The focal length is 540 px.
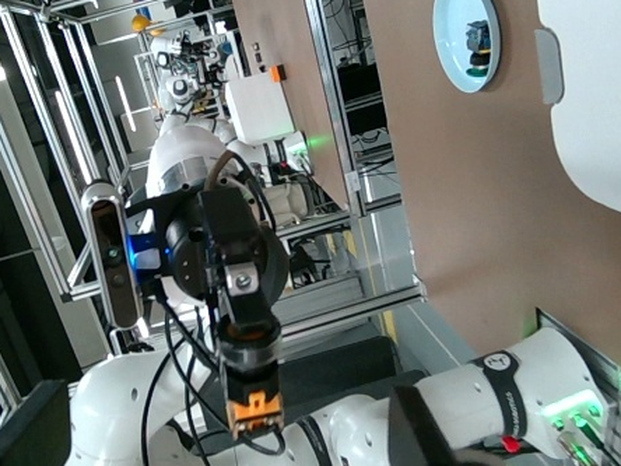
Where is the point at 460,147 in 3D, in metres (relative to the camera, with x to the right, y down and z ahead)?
(0.283, -0.162, 1.038)

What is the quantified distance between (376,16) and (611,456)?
3.170 feet

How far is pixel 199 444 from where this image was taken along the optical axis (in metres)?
0.641

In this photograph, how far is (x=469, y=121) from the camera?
974 mm

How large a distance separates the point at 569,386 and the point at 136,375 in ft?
2.018

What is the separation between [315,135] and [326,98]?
0.398 metres

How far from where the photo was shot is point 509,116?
845 mm

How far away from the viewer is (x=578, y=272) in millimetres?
800

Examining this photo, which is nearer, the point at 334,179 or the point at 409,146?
the point at 409,146

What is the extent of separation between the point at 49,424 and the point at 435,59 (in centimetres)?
101.6

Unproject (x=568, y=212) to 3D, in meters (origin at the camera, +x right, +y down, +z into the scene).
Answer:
(0.357, -0.030, 0.777)

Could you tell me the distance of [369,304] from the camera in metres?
1.567

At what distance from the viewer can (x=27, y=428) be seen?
12.1 centimetres

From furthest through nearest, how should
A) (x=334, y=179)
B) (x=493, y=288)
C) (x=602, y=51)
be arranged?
(x=334, y=179) → (x=493, y=288) → (x=602, y=51)

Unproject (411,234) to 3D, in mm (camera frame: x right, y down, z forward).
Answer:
(272, 2, 1494)

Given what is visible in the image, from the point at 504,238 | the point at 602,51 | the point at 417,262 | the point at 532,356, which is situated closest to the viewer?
the point at 602,51

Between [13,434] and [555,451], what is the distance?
91.3 cm

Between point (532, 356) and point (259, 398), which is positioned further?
point (532, 356)

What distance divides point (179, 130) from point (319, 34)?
1.492 metres

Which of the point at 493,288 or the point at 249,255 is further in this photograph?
the point at 493,288

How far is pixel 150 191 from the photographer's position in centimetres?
46.8

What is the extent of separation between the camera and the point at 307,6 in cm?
187.2

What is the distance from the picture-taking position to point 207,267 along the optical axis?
322 millimetres
